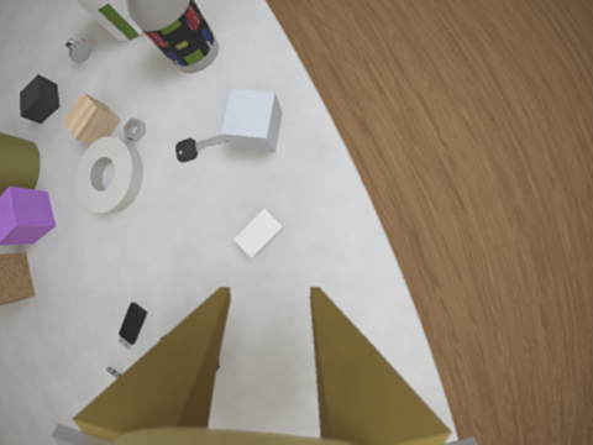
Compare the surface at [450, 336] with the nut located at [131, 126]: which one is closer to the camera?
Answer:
the nut located at [131, 126]
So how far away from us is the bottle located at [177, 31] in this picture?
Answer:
~19.2 cm
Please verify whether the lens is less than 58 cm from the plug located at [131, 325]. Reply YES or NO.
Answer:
YES
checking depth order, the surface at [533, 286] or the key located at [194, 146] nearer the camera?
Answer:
the key located at [194, 146]
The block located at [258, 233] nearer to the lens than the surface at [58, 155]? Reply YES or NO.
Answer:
YES
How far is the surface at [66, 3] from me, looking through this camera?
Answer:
~28.1 cm
